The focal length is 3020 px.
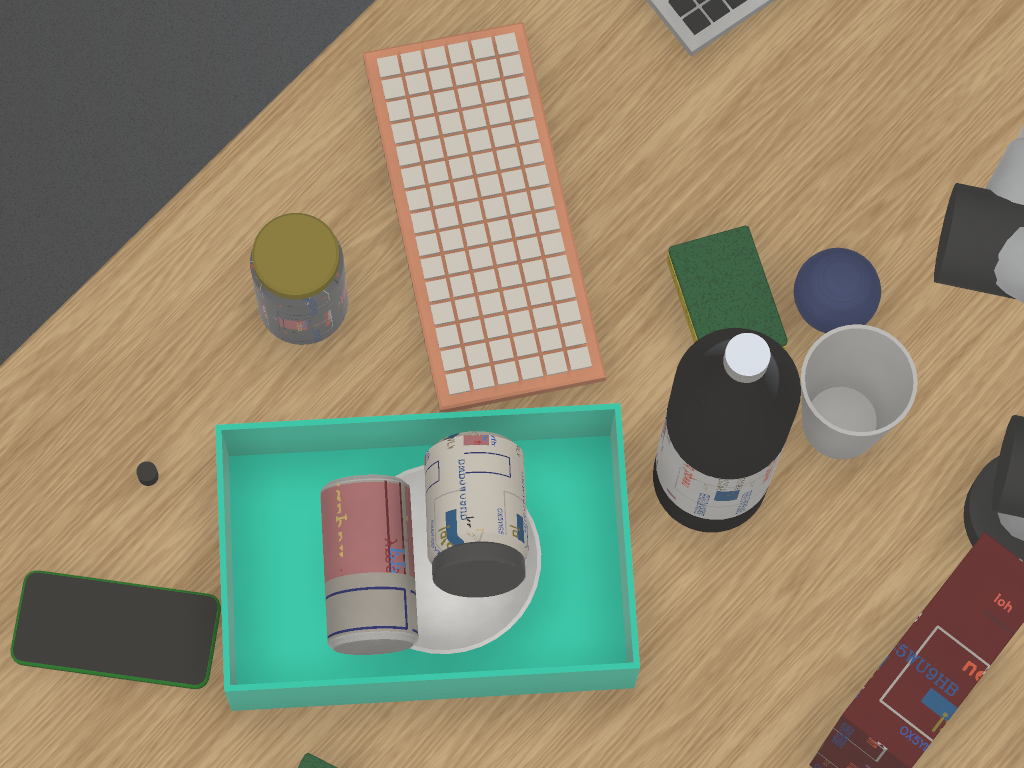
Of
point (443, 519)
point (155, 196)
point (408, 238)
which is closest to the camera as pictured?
point (443, 519)

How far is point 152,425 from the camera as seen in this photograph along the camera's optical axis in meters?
2.303

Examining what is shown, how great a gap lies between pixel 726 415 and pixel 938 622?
0.205 meters

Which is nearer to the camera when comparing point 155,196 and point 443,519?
point 443,519

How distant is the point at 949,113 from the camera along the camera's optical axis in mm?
2388

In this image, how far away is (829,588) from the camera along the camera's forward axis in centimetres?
227.5

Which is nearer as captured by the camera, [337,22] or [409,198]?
[409,198]

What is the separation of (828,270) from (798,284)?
0.094 ft

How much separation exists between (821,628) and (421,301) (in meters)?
0.394

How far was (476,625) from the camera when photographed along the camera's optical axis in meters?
2.248

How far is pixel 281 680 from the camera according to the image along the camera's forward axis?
224.4 centimetres

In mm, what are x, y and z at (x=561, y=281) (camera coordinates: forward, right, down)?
(2324, 38, -79)

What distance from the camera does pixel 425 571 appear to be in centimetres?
226.6

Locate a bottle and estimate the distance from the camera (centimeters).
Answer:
(725,428), 205.0 centimeters

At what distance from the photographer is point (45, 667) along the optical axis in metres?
2.241

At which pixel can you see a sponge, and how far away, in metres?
(724, 285), 2.314 metres

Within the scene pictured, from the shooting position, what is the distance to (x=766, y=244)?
7.723ft

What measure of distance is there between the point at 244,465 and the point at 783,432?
45.0cm

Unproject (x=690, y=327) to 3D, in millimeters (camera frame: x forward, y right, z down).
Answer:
(2323, 138, -44)
